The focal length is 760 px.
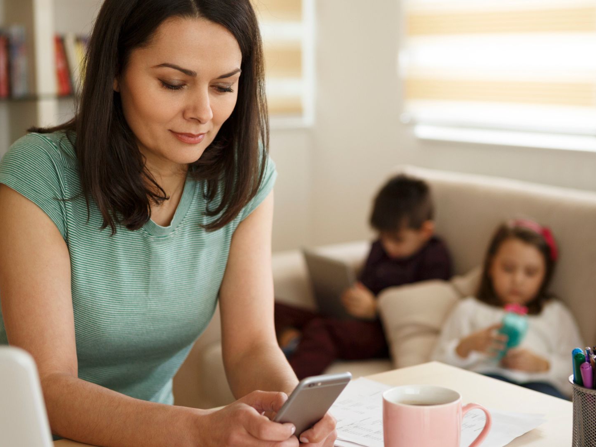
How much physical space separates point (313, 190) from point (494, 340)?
2.17 m

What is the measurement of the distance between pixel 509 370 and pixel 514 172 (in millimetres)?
1187

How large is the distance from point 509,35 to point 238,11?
2.09 meters

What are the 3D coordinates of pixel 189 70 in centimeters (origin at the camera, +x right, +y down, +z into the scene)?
(-16, -23, 113)

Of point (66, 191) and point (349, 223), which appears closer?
point (66, 191)

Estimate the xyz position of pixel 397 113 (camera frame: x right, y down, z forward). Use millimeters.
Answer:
(466, -518, 3549)

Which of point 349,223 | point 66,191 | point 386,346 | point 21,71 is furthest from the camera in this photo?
point 349,223

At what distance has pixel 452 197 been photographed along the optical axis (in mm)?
2623

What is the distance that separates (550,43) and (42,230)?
2.31 metres

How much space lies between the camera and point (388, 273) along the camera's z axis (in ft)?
8.50

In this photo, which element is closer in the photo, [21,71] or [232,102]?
[232,102]

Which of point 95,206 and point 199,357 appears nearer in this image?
point 95,206

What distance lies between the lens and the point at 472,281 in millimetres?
2388

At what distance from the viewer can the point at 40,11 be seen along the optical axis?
302 centimetres

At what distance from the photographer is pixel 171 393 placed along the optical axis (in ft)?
4.77

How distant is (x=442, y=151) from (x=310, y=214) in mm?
1007

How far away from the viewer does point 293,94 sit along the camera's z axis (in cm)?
400

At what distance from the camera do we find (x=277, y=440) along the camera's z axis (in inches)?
33.7

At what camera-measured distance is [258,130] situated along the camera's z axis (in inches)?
52.2

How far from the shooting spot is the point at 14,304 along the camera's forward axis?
3.43 feet

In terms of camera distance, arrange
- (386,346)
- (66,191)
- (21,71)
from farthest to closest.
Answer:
(21,71)
(386,346)
(66,191)

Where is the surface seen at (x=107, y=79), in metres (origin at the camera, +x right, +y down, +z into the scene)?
(-0.29, -0.22, 1.15)

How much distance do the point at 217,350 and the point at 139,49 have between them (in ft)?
4.72
